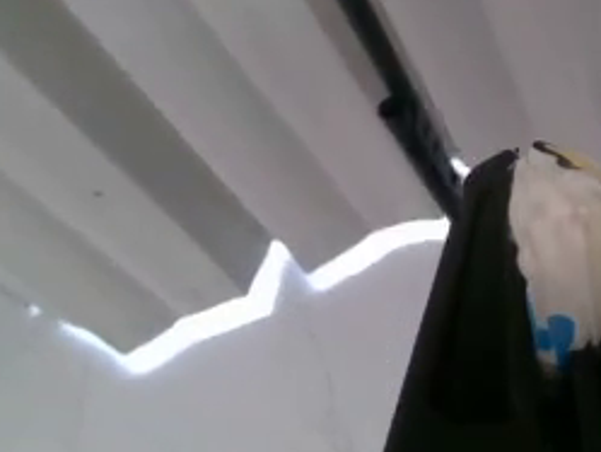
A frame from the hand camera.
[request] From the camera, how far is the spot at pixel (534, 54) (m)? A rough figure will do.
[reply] It's roughly 1.06 meters from the lens.
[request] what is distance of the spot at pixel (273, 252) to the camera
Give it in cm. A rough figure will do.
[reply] The camera is 153 centimeters from the spot at pixel (273, 252).
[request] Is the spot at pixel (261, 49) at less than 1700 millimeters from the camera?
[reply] Yes.
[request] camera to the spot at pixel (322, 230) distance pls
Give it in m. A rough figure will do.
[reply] 1.40 meters, roughly.
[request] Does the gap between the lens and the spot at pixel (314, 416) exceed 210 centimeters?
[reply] No.
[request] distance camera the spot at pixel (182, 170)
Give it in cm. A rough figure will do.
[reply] Roughly 128 centimeters from the viewpoint.
